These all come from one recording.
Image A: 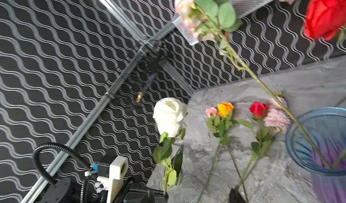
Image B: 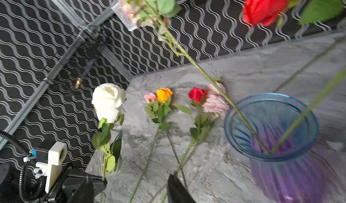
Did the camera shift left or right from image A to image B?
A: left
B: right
B
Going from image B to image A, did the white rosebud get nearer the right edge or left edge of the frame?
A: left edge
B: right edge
B
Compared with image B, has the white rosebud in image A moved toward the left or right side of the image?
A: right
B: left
A
